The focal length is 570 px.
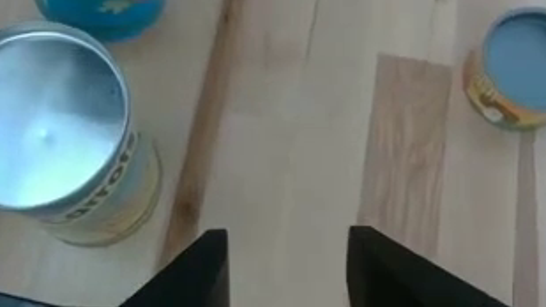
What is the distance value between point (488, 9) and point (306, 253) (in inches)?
7.81

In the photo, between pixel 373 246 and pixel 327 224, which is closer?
pixel 373 246

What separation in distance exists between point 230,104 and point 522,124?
171 millimetres

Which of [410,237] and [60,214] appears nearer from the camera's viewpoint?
[60,214]

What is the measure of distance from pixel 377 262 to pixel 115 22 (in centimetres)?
23.1

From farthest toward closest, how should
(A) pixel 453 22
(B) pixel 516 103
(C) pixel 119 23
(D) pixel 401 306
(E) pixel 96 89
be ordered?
(A) pixel 453 22
(B) pixel 516 103
(C) pixel 119 23
(E) pixel 96 89
(D) pixel 401 306

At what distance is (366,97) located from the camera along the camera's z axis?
35.3cm

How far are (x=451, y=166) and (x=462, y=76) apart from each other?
0.059 meters

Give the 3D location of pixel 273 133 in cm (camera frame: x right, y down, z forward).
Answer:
(-0.1, -1.2, 34.2)

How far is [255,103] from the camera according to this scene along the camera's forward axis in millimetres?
346

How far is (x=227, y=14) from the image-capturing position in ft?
1.191

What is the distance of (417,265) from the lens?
3.53 inches

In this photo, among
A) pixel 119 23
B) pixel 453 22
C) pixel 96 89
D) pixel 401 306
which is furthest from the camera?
pixel 453 22

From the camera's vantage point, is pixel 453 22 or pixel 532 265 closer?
pixel 532 265

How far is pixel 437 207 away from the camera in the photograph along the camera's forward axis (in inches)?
13.21

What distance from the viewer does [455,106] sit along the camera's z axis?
35.5 cm

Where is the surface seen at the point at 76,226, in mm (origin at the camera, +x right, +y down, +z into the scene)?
(-77, 29, 220)

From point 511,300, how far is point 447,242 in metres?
0.045

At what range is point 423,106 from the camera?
354 millimetres

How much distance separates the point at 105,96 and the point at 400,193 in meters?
0.199

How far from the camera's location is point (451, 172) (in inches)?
13.48

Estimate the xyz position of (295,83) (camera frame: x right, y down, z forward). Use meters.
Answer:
(0.013, -0.043, 0.352)

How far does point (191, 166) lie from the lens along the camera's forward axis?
33.2 centimetres
